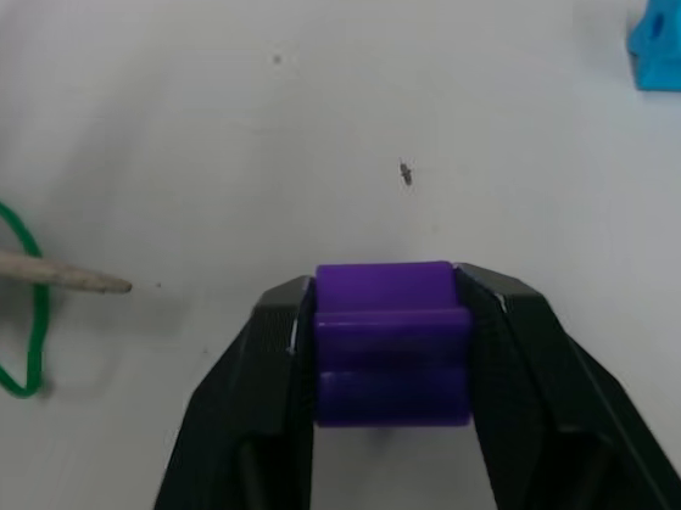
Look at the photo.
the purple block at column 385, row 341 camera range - 3 inches.
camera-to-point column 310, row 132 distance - 5 inches.
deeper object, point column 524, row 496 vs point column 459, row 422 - Point column 459, row 422.
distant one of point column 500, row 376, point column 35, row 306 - Point column 35, row 306.
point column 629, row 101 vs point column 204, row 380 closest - Point column 204, row 380.
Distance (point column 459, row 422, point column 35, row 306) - 4 inches.
